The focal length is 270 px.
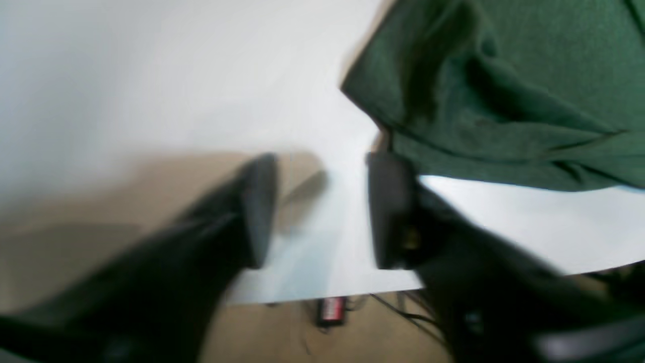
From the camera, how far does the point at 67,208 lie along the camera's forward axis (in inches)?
4.09

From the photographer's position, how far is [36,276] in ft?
0.336

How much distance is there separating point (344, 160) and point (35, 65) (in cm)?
12.4

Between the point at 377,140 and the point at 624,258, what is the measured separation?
0.238 metres

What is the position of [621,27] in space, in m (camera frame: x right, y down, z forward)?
(0.211, -0.112, 0.191)

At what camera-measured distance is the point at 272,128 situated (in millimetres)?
121

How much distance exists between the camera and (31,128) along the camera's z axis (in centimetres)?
9.9

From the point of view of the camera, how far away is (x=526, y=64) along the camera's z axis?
0.539 ft

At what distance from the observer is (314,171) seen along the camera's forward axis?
128 millimetres

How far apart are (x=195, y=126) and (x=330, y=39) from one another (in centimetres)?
7.1

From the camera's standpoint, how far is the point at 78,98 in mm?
102

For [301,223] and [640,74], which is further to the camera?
[640,74]

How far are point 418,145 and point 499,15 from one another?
0.094 m

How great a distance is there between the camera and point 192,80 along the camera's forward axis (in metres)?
0.111

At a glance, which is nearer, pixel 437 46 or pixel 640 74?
pixel 437 46

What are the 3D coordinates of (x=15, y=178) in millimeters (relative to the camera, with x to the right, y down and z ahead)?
(-115, -2, 99)

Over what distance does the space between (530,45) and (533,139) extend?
2.36 inches

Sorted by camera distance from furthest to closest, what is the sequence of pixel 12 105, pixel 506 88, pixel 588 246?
pixel 588 246 → pixel 506 88 → pixel 12 105

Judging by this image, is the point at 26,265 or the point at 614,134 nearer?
the point at 26,265

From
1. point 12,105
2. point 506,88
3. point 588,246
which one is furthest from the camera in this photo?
point 588,246

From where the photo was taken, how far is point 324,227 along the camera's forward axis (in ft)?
0.433

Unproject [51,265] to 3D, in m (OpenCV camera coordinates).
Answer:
(-0.107, 0.031, 0.104)

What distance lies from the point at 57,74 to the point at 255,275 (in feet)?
0.358
